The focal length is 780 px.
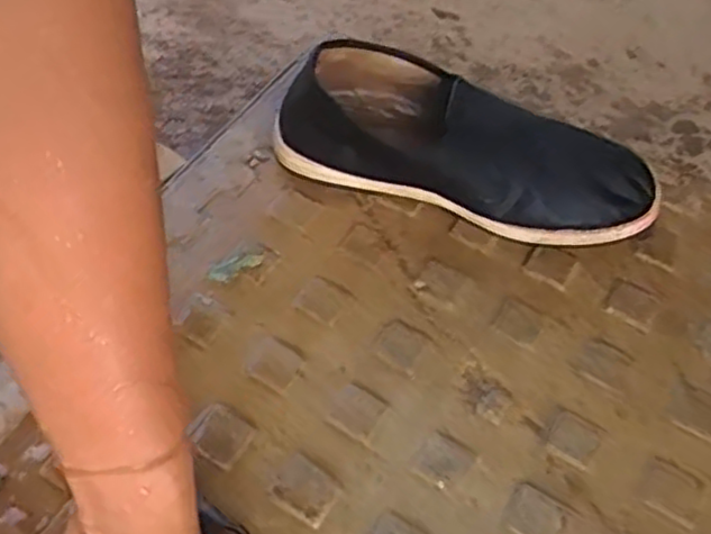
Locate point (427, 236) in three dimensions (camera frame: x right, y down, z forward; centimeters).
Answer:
(4.6, -2.1, 52.7)

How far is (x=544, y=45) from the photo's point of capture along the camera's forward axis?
3.650ft

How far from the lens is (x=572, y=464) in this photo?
434mm

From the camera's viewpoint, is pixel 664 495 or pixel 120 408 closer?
pixel 120 408

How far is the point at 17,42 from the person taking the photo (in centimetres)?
22.2

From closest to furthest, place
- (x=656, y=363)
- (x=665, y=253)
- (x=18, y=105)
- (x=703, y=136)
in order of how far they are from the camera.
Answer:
(x=18, y=105) → (x=656, y=363) → (x=665, y=253) → (x=703, y=136)

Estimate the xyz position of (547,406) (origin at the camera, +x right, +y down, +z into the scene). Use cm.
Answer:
(10.7, 7.8, 45.6)

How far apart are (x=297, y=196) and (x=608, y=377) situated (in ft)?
0.75

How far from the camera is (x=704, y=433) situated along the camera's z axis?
1.485 ft

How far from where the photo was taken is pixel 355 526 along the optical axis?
0.40 metres

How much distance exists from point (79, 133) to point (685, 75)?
1051 mm

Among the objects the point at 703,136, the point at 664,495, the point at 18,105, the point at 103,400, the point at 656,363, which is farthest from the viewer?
the point at 703,136

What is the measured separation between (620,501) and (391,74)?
30.9 centimetres

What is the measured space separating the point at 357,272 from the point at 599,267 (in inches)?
6.05

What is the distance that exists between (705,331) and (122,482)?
364 millimetres

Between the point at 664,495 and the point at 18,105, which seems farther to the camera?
the point at 664,495

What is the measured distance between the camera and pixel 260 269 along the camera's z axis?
49.3 centimetres

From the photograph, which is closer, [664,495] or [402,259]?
[664,495]

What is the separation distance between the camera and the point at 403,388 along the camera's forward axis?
0.45m

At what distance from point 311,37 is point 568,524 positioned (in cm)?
82.8

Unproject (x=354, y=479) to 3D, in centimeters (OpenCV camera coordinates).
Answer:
(-0.2, 11.1, 41.7)

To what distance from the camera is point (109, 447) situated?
0.905 feet

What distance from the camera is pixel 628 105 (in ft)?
3.42
